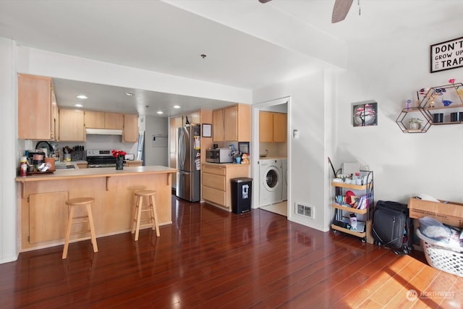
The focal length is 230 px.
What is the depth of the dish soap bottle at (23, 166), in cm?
269.5
